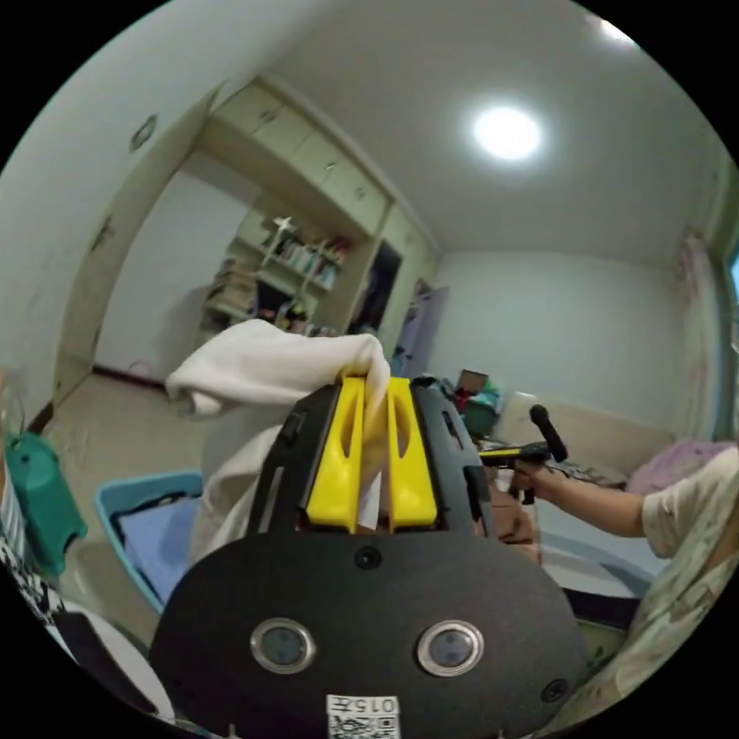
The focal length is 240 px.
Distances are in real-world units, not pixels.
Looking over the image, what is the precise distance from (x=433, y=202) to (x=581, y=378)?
352.6 cm

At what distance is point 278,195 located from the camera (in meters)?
2.682

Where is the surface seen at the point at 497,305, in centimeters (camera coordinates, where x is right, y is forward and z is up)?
(215.3, 357.3, 108.5)

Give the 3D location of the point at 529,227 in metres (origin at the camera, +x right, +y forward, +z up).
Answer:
(2.523, 2.849, 2.255)

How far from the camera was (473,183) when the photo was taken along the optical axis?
2.578 m

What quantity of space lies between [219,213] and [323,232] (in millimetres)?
1564

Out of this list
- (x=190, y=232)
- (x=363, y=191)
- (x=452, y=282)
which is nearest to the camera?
(x=190, y=232)

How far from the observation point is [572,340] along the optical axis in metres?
2.685

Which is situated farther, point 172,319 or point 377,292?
point 377,292

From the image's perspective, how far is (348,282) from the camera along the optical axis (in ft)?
10.833

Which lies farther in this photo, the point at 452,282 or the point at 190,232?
the point at 452,282

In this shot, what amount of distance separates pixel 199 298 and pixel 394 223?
304.2cm

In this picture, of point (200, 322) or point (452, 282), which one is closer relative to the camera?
point (200, 322)

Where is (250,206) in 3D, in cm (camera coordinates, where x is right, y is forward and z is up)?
(-160.5, 252.7, 219.1)

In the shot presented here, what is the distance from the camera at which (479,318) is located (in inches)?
147.53

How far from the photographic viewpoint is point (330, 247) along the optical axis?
10.978 feet

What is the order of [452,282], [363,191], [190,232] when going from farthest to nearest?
[452,282], [363,191], [190,232]

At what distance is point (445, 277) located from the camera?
14.288ft

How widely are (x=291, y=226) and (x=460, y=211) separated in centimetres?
267.8

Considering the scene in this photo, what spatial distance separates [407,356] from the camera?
444.3 centimetres

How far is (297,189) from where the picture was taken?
8.190 feet

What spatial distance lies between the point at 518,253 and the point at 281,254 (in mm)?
3950

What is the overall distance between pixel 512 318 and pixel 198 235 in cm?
464.4
